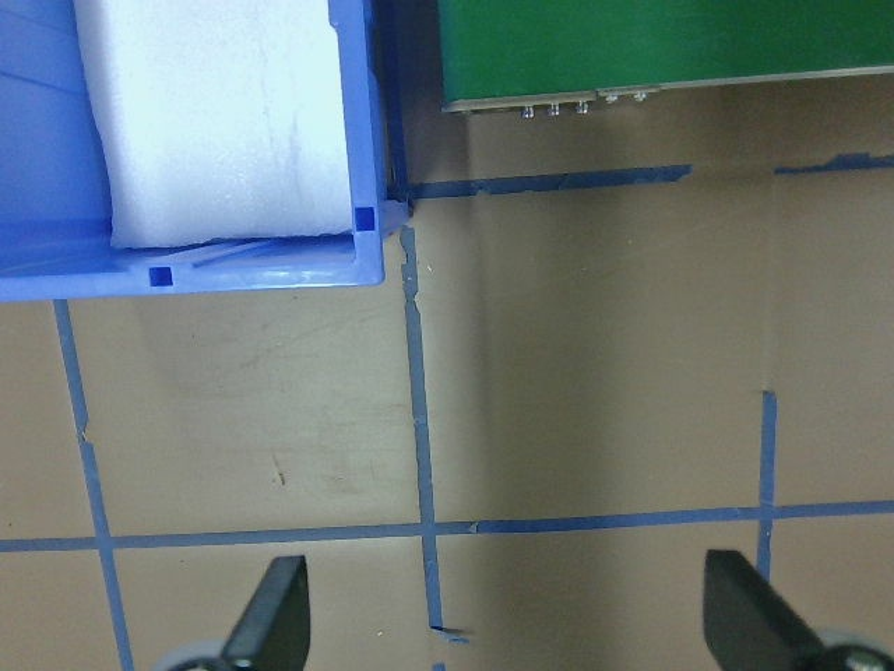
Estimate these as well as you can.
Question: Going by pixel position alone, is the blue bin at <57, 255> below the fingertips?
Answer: No.

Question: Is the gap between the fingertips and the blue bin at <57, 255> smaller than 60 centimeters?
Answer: Yes.

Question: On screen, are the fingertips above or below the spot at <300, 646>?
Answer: Above.

